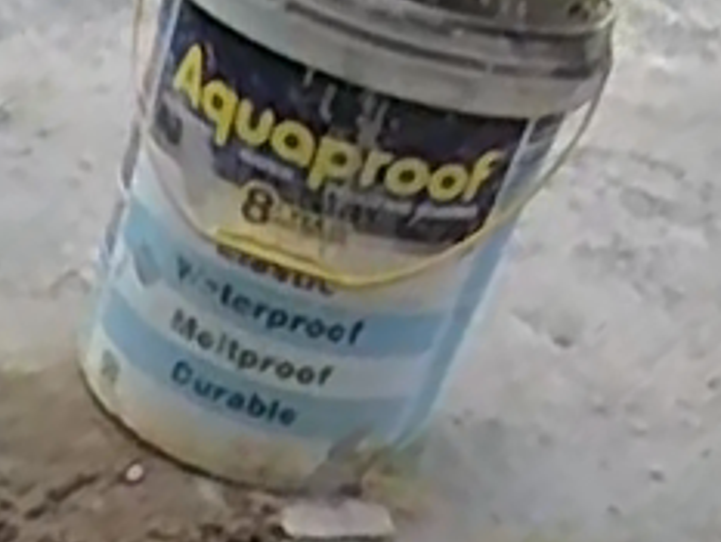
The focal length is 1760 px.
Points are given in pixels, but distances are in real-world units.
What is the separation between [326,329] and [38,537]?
0.233m

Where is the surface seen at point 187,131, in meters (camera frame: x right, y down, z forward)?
(-0.114, -0.091, 1.151)

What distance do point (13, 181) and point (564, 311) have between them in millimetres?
509

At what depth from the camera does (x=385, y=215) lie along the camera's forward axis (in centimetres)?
114.0

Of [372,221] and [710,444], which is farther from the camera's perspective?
[710,444]

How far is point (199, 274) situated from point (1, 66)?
2.441 feet

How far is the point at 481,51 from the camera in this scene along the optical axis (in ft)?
3.473

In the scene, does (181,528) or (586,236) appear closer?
(181,528)

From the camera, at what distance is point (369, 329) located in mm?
1184

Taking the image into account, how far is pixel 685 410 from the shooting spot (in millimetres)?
1522

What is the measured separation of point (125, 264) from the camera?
122.2 centimetres

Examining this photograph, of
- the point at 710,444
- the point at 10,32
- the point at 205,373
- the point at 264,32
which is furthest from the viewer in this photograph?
the point at 10,32

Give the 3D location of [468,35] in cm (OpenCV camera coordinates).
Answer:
(6.5, -14.2, 105.9)

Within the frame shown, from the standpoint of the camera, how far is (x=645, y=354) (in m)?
1.562

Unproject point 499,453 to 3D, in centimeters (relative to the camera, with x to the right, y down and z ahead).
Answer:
(10.9, 14.3, 138.5)

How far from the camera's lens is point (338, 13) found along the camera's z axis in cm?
106.9

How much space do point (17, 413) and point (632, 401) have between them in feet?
1.798

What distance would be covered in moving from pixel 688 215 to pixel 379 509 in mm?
762

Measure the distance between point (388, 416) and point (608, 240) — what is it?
0.611m

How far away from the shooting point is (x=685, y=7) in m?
2.495

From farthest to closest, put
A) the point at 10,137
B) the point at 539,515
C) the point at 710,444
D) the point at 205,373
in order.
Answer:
the point at 10,137 → the point at 710,444 → the point at 539,515 → the point at 205,373

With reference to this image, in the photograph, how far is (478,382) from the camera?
4.746 feet

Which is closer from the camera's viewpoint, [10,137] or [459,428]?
[459,428]
